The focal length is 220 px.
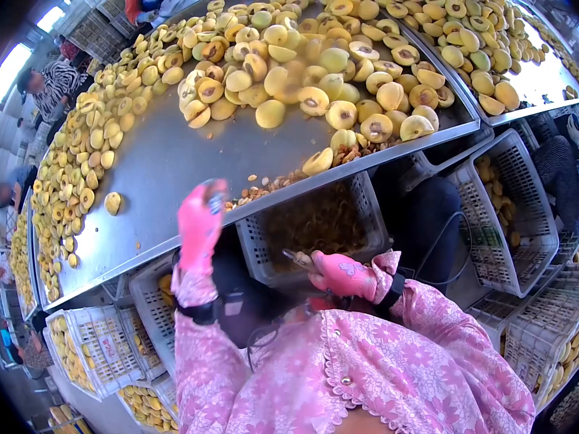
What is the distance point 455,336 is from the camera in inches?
8.78

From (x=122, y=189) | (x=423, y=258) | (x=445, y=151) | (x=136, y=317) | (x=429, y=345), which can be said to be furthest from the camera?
(x=136, y=317)

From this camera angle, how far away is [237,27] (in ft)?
1.56

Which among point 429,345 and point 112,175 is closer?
point 429,345

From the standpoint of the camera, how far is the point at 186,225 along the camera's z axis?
290mm

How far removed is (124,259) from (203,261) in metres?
0.48

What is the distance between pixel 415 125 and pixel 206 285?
0.43 metres

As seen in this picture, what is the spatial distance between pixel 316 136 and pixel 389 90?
19.1cm

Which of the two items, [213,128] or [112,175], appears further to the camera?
[112,175]

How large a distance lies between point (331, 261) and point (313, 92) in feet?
1.08

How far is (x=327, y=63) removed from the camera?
1.364 ft

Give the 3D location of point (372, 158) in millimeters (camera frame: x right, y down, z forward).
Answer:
(145, -103, 363)

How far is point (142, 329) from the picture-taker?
0.74 m

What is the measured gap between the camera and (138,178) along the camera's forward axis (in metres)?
0.56

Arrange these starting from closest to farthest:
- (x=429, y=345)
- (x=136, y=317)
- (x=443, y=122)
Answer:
1. (x=429, y=345)
2. (x=443, y=122)
3. (x=136, y=317)

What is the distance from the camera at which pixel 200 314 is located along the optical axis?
0.28 metres

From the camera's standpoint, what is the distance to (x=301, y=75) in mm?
424

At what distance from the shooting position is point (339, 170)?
37.2cm

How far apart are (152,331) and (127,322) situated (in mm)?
181

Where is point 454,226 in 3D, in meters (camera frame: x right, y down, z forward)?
(0.302, 0.017, 0.328)

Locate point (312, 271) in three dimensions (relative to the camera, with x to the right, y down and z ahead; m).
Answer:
(0.040, 0.098, 0.388)

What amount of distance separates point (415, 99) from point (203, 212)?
48.2 centimetres
